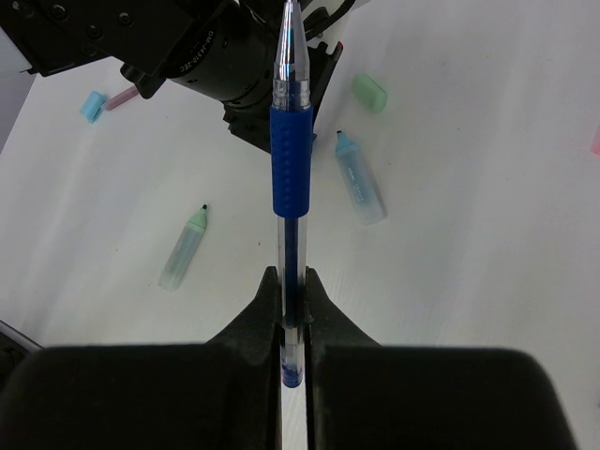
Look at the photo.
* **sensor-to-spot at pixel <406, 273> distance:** 31.9 cm
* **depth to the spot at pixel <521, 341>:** 27.4 cm
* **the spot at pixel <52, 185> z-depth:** 54.0 cm
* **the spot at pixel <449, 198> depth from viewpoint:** 32.1 cm
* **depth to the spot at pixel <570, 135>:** 29.7 cm
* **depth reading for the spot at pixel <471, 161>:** 32.2 cm
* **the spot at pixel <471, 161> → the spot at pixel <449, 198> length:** 3.8 cm
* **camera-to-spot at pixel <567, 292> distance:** 27.1 cm
